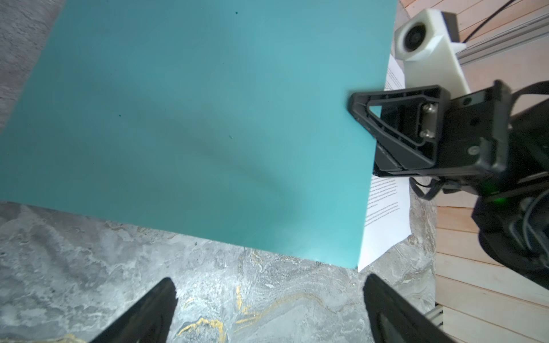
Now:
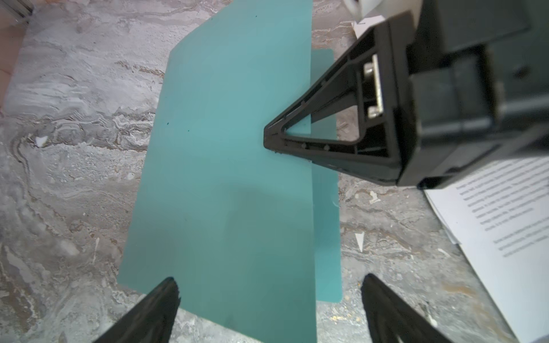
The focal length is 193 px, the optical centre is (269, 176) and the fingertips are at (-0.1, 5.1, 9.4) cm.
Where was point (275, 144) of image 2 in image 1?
[360, 113]
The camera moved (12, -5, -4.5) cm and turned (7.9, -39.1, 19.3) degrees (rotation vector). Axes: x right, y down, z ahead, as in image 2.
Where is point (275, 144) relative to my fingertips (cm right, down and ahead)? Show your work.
Same point in image 1: (360, 113)
Lens distortion: small
With the camera's turn undone = (360, 113) rotated by (-7.9, 39.1, -19.3) degrees = (575, 21)
Shift in x = 575 - 275 = 300 px
Pixels from centre = 575 - 269 = 306 px
Depth = (focal length * move right - pixels from centre * move ahead) / shift = (193 * 12 - 306 * (-4.5)) / 300 = (2316 - (-1377)) / 300 = 3693 / 300 = 12.3 cm
Right of the camera = (x - centre x) * depth / focal length = (275 - 269) * 12.3 / 193 = 0.4 cm
Down from the camera = (y - centre y) * depth / focal length = (144 - 176) * 12.3 / 193 = -2.0 cm
From the fingertips = (right, down, depth) - fingertips = (0.4, -2.0, 12.3) - (-0.1, 5.1, 9.4) = (0.5, -7.1, 2.9) cm
Would closing now pinch that exact spot? no
